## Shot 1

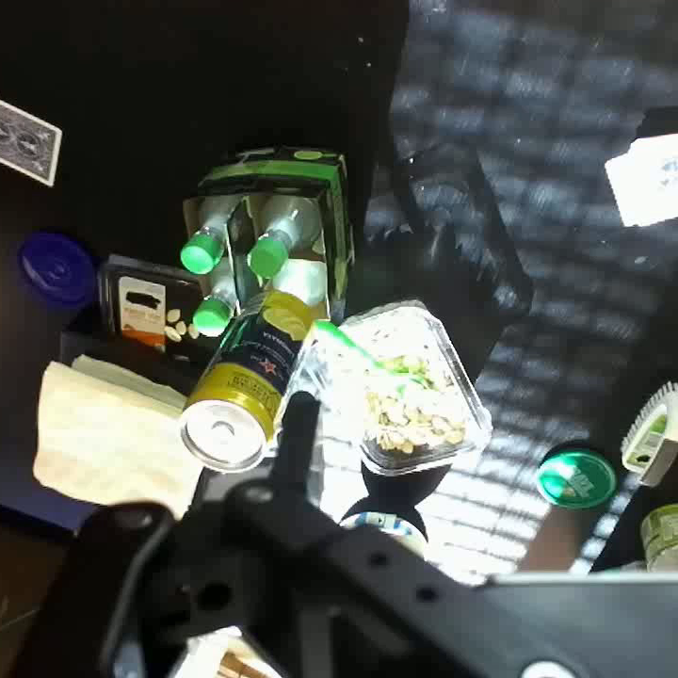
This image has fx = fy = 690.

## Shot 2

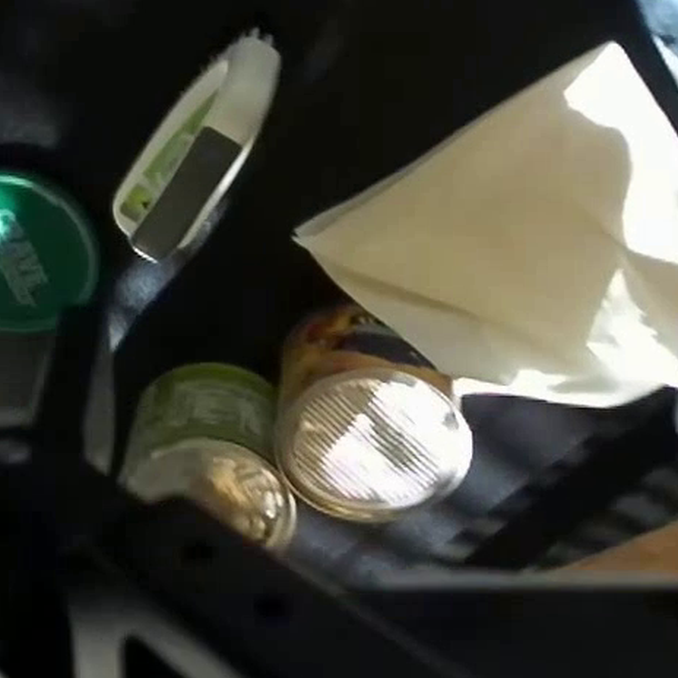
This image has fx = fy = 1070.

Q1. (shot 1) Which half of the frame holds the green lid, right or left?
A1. right

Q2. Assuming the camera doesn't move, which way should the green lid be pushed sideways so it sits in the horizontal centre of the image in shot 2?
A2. right

